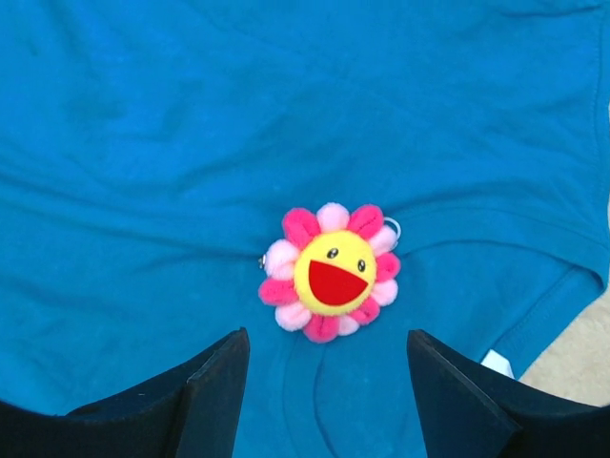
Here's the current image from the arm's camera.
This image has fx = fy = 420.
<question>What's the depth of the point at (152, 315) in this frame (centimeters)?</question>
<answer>About 20.9 centimeters</answer>
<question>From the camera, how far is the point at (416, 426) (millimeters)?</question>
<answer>About 218 millimeters</answer>
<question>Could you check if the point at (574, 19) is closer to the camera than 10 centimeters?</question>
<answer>Nope</answer>
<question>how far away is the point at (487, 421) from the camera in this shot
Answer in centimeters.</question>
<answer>About 7.2 centimeters</answer>
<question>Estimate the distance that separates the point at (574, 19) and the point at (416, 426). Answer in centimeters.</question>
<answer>About 22.8 centimeters</answer>
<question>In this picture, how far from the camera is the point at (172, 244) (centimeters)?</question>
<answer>About 20.6 centimeters</answer>
